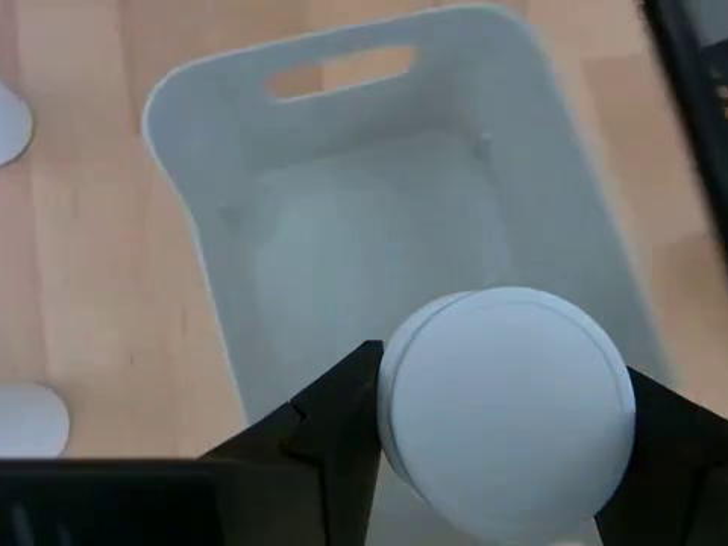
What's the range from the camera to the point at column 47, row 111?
24.9 cm
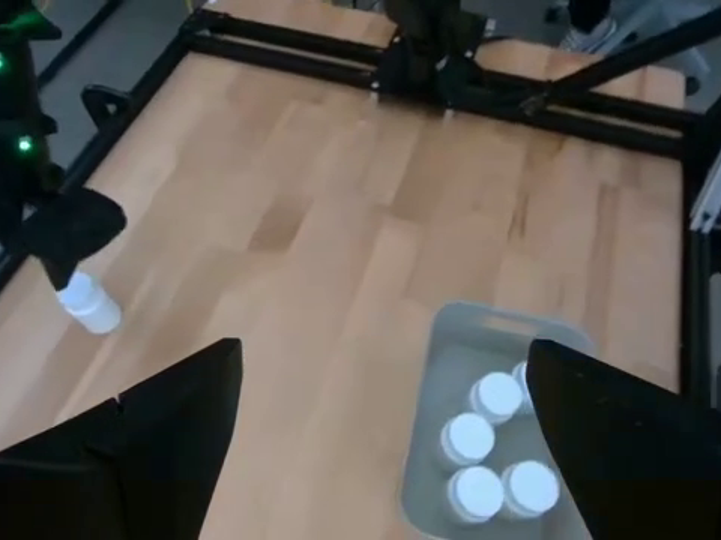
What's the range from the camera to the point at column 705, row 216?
59.8 cm
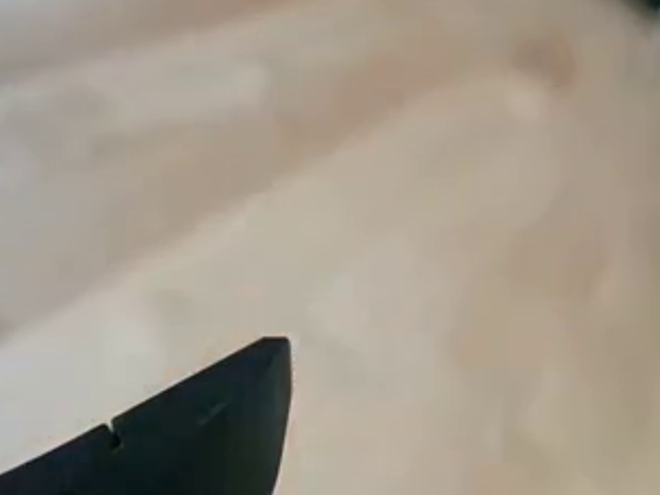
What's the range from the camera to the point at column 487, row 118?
46.8 cm
